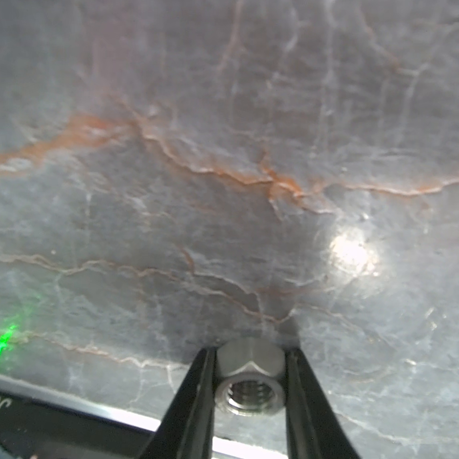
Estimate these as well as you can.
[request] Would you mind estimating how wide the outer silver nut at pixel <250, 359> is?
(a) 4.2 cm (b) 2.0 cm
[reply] b
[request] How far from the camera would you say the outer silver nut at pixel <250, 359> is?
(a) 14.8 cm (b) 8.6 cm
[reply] b
